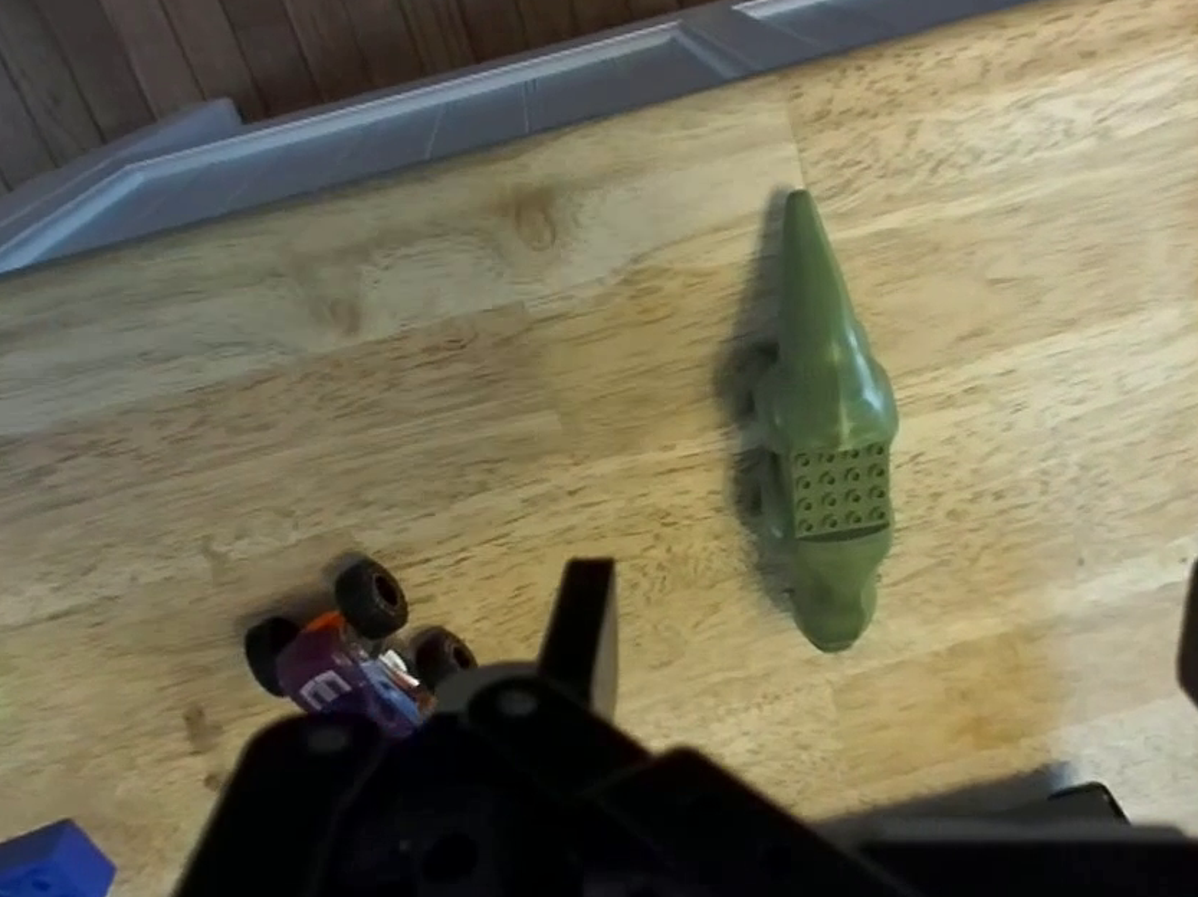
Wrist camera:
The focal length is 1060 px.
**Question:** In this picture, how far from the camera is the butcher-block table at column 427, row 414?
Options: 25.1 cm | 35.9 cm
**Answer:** 35.9 cm

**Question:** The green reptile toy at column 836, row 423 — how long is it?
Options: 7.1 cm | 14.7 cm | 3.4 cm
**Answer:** 14.7 cm

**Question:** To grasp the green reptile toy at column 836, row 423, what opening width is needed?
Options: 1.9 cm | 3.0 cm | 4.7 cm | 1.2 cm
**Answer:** 4.7 cm

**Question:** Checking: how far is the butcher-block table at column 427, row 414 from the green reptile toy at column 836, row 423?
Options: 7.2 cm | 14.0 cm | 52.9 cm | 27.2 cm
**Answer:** 14.0 cm

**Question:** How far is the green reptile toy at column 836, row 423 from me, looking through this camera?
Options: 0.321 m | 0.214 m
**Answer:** 0.321 m

